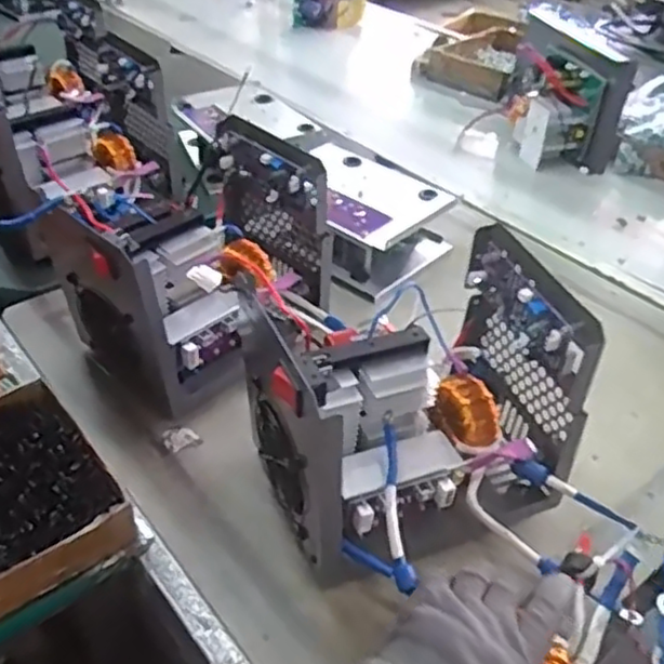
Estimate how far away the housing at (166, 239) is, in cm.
71.6
